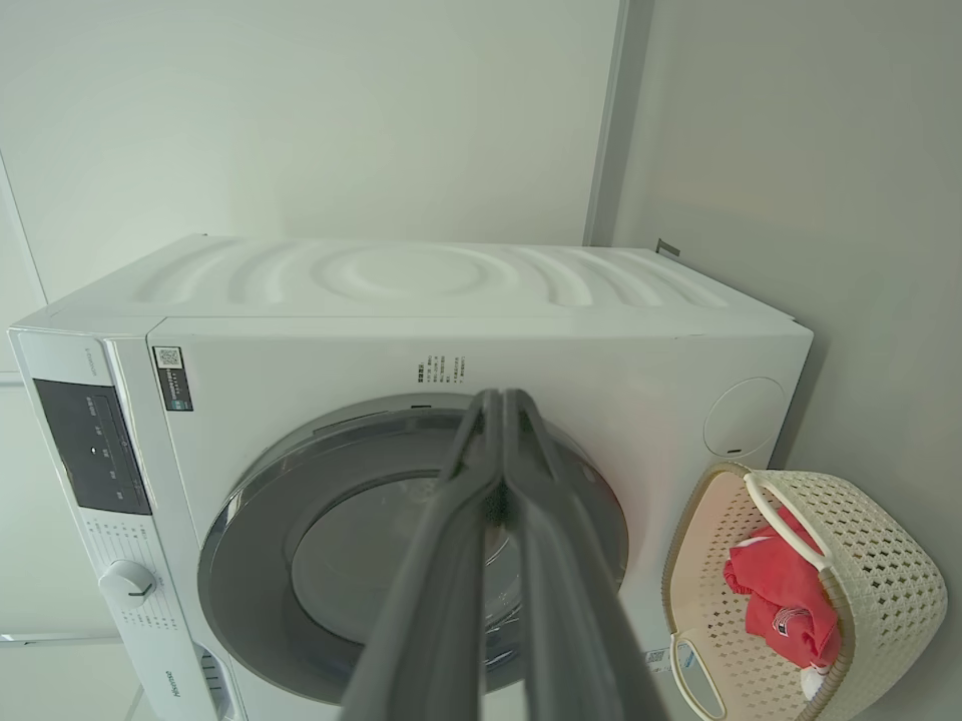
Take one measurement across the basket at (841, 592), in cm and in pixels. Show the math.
Physical size ≈ 29.2 cm
Edge pixels: (662, 592), (945, 592)
Apparent size = 945 - 662 = 283 px
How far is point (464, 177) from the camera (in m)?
0.925
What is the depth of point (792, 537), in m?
0.376
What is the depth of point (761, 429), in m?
0.533
